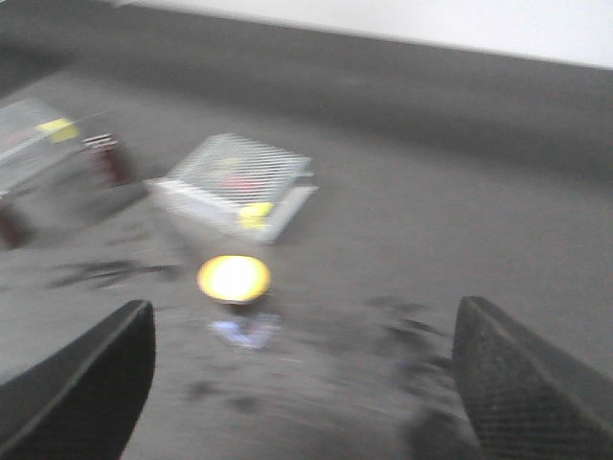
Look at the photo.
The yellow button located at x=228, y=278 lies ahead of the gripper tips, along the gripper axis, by 0.203 m.
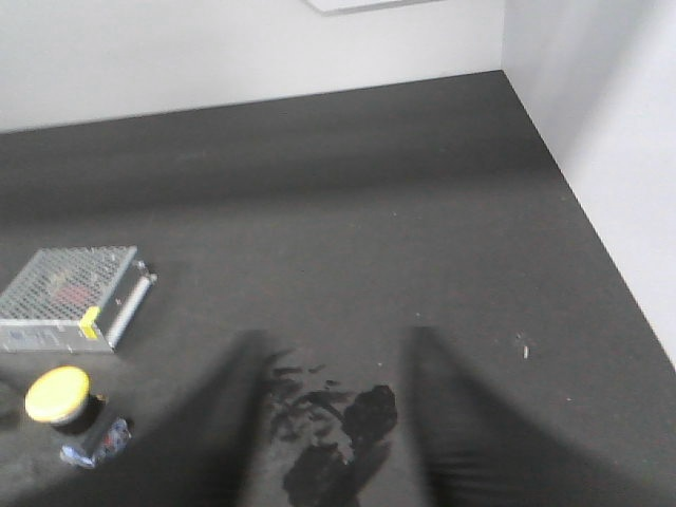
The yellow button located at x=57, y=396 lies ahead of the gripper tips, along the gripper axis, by 0.182 m.
